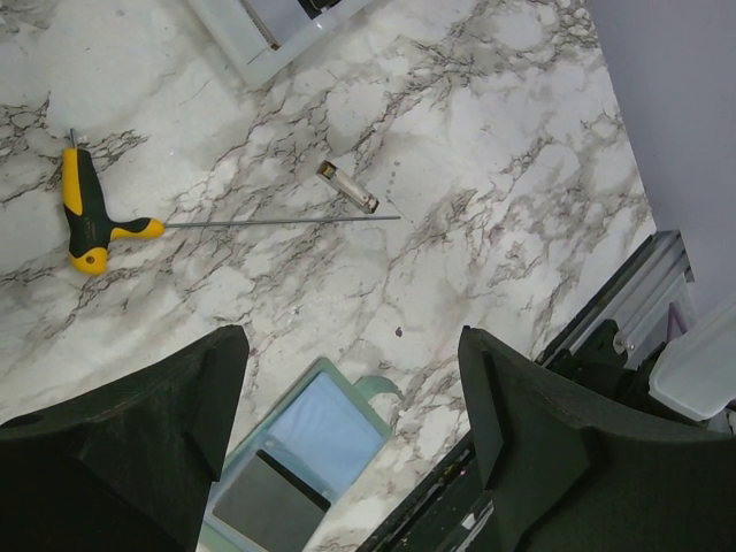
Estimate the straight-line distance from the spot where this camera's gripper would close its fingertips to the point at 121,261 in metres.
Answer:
0.224

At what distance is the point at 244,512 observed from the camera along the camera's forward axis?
332mm

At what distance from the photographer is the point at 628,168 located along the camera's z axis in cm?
61.6

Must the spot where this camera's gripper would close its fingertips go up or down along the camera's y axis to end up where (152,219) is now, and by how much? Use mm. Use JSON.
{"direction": "up", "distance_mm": 61}

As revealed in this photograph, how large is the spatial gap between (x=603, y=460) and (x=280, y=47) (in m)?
0.331

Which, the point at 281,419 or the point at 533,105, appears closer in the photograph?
the point at 281,419

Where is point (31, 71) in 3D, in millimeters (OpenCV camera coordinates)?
(-209, -129, 274)

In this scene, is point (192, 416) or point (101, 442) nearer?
point (101, 442)

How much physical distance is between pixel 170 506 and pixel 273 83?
0.332 meters

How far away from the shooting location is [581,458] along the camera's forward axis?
66 millimetres

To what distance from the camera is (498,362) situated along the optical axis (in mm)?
109

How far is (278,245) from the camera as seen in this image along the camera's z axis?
358 mm

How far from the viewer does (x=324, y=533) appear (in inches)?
15.14

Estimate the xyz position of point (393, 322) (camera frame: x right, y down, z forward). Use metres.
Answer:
(0.020, 0.038, 0.418)

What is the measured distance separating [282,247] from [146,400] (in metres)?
0.282

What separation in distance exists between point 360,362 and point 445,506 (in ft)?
0.618

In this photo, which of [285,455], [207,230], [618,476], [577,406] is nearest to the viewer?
[618,476]

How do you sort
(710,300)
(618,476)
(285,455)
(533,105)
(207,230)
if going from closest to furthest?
1. (618,476)
2. (207,230)
3. (285,455)
4. (533,105)
5. (710,300)

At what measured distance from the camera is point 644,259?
642mm

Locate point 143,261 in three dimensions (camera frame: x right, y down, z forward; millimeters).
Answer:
(-157, -14, 308)

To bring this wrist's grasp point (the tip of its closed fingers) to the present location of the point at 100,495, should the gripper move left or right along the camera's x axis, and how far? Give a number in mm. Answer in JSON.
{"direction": "left", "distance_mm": 35}

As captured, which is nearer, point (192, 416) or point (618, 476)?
point (618, 476)

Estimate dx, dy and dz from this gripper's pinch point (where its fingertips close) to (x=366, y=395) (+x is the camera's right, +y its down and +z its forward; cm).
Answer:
(0.2, 8.2, 25.4)

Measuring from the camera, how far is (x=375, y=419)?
0.405 metres

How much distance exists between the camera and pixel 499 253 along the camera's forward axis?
1.603 ft

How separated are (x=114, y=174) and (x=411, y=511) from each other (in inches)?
15.23

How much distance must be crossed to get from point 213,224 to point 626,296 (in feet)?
1.811
